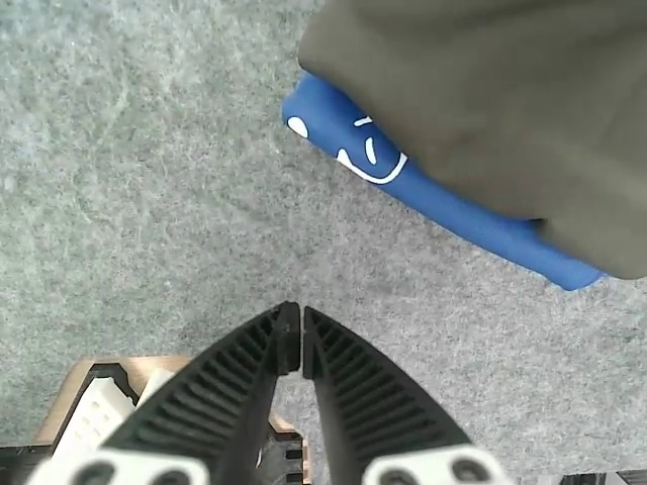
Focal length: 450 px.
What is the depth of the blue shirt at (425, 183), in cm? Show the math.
Actual size ≈ 14.4 cm
Endpoints: (290, 94), (581, 287)
Apparent size = √((581 - 290)² + (287 - 94)²) = 349 px
Depth = focal length × actual size / apparent size = 450 × 14.4 / 349 = 18.6 cm
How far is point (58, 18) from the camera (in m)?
0.197
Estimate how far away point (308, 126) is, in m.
0.188
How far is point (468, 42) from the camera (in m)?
0.153
